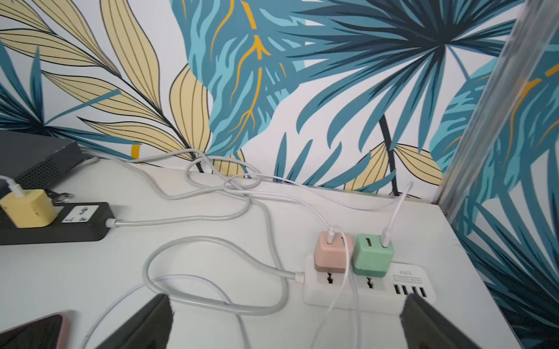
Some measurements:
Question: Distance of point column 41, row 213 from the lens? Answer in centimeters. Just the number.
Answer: 33.7

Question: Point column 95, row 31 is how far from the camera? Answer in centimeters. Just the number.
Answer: 43.2

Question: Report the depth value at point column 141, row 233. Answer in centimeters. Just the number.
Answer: 38.3

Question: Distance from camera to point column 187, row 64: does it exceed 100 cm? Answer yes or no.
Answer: No.

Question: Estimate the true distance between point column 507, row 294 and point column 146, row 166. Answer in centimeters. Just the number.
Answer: 68.6

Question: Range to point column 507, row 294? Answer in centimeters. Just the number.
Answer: 35.0

